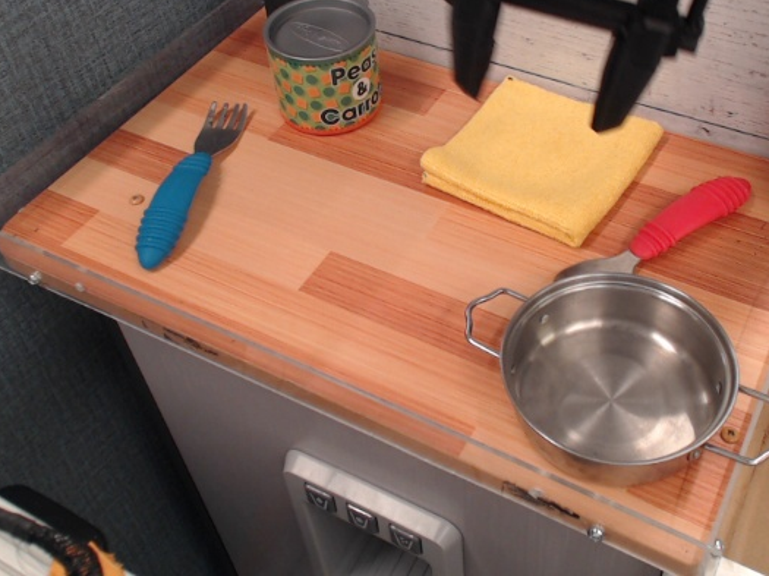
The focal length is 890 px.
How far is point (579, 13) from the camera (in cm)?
32.9
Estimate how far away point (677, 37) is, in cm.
32.6
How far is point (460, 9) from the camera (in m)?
0.329
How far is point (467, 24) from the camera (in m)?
0.332
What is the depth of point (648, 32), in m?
0.317
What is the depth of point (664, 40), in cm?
31.8
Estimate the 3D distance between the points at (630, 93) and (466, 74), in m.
0.064
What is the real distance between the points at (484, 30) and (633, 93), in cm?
6.1
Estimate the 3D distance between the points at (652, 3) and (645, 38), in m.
0.013
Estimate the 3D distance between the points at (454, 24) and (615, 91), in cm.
6.6
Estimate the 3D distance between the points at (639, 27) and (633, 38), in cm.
0.5
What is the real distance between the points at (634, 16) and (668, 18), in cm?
1.2
